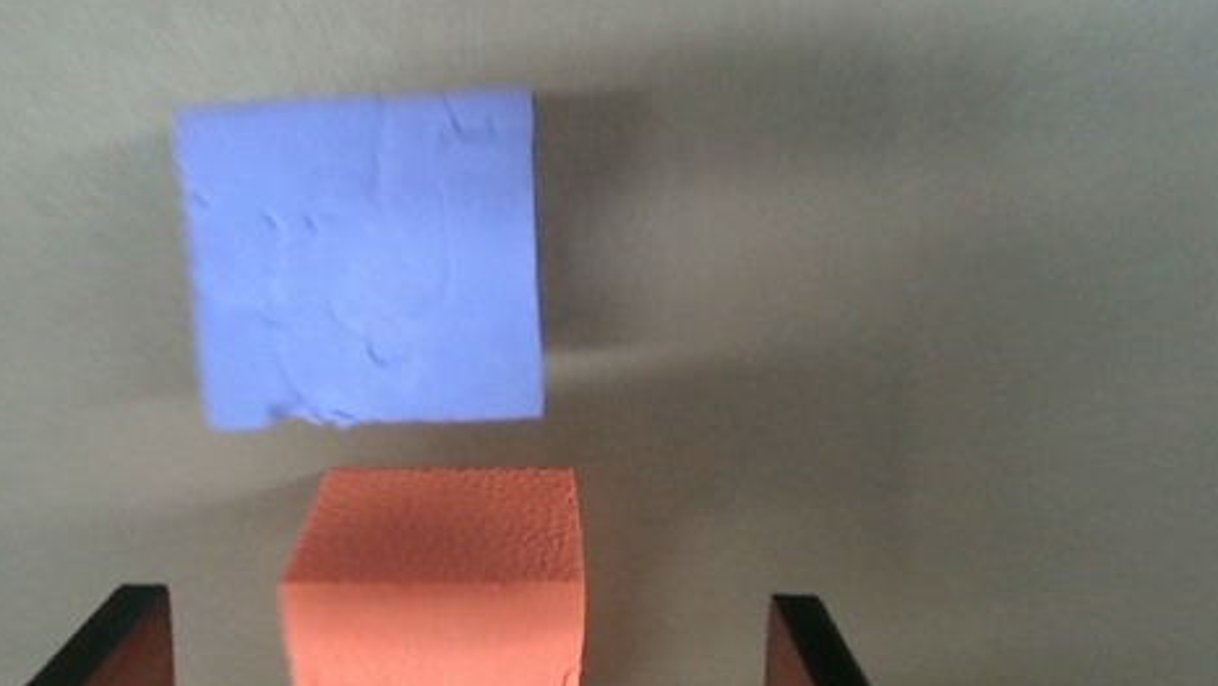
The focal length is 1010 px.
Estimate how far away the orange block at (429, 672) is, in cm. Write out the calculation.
Actual size: about 5.5 cm
Edge pixels: (291, 673), (580, 671)
Size in pixels = sqrt((580 - 291)^2 + (673 - 671)^2) = 289 px
Distance from the camera = focal length * actual size / size in pixels = 1010 * 5.5 / 289 = 19.2 cm
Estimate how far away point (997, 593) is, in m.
0.257
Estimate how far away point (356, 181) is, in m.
0.177
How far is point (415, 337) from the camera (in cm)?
18.2
